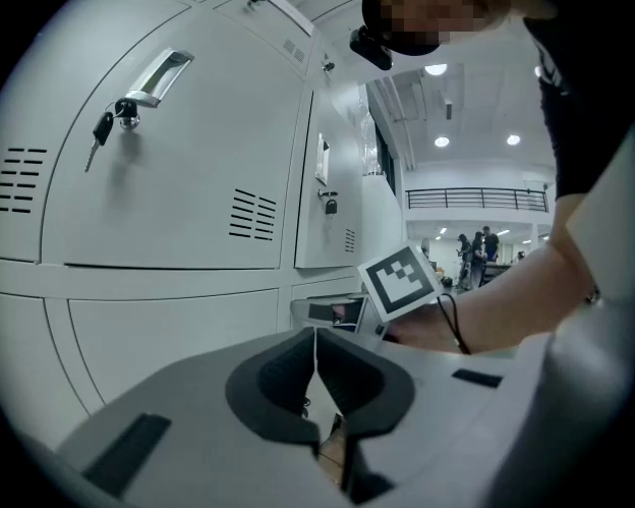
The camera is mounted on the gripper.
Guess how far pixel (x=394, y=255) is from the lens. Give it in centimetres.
15.6 centimeters
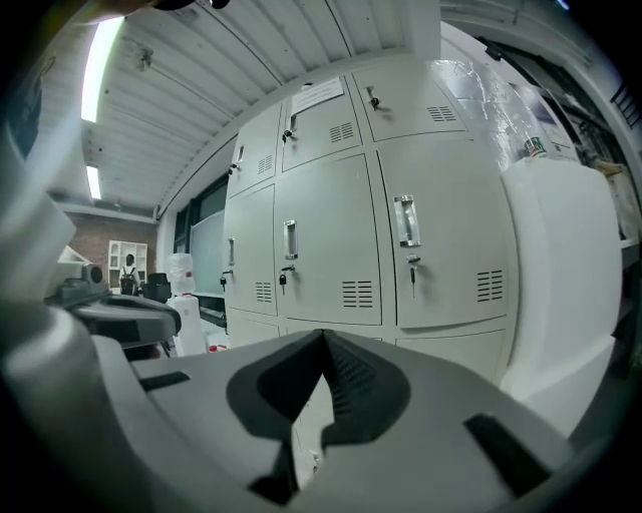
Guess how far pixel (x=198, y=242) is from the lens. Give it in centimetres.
226.9 centimeters
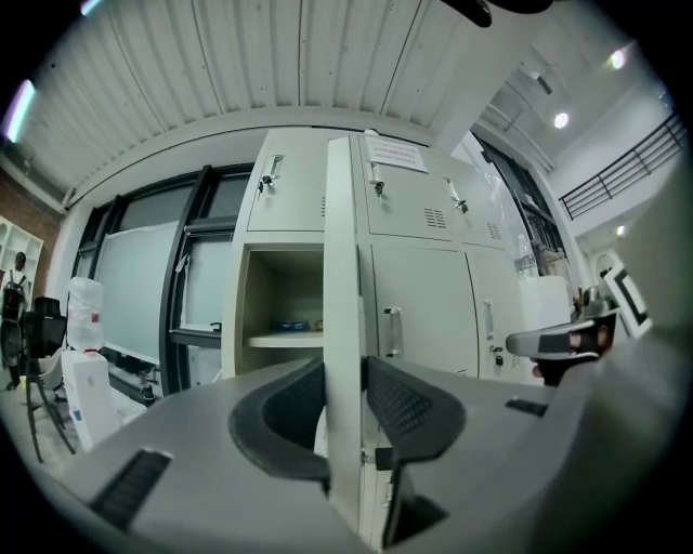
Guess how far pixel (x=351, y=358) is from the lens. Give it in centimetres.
9.9 centimeters
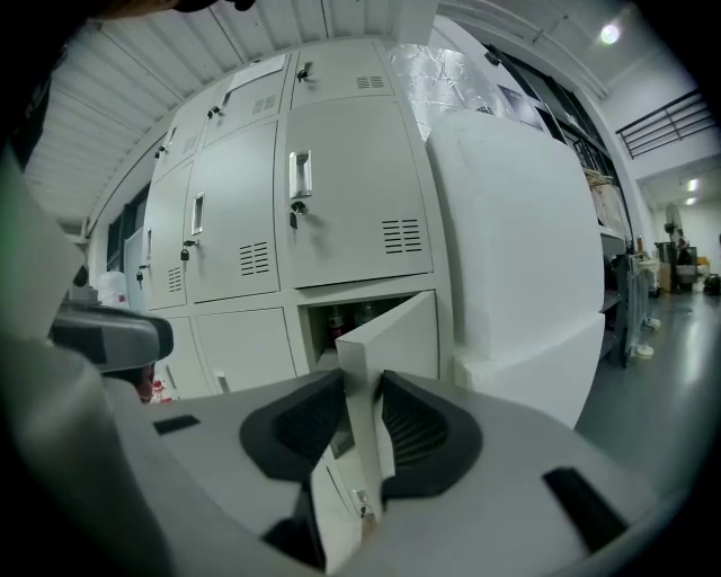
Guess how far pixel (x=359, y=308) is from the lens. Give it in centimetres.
48.7 centimeters
